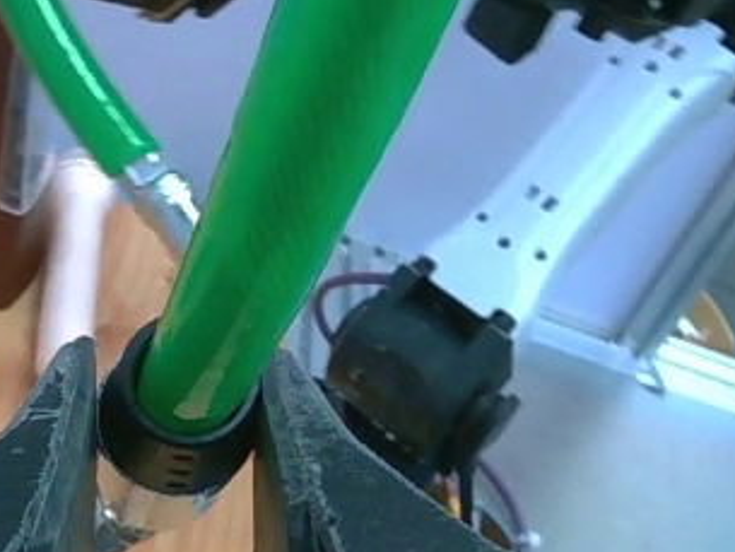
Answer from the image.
Question: Which is closer: point [348, 454], point [526, 420]?
Answer: point [348, 454]

Question: How far would I have to move to get from point [348, 454] to point [169, 384] in a straight line? (Unit: meters)
Answer: 0.020

Question: Tell me the distance between the camera and point [169, 384]. (Unit: meters)
Answer: 0.108

Question: Report the depth value at point [30, 44]. (Unit: meters)
Answer: 0.188

Question: Give an estimate of the distance between point [526, 420] and point [30, 44]. (Unit: meters)
Answer: 0.610

Question: So how far away from us is point [625, 174] in this picture? (Unit: meters)
Answer: 0.527

